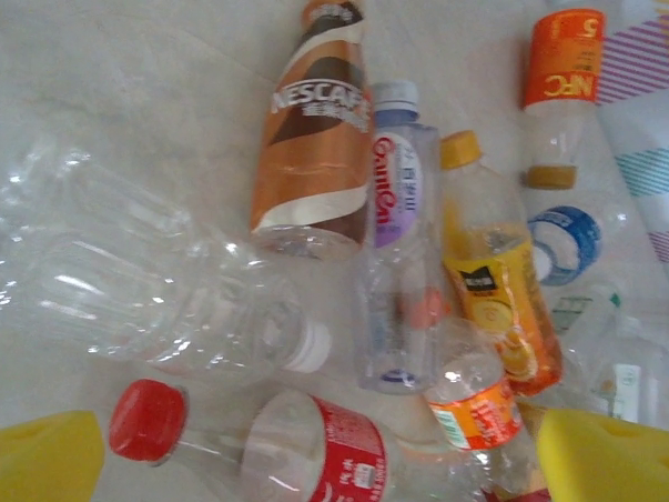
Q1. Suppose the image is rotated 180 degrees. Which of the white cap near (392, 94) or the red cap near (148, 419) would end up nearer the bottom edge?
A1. the white cap

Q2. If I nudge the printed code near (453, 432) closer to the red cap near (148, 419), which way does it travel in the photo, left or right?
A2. left

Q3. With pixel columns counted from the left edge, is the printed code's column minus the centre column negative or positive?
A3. positive

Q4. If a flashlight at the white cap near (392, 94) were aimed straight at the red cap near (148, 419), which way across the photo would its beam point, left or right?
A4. left

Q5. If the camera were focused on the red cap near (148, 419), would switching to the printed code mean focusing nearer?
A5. no

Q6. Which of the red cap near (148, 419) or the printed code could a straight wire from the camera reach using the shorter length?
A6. the red cap

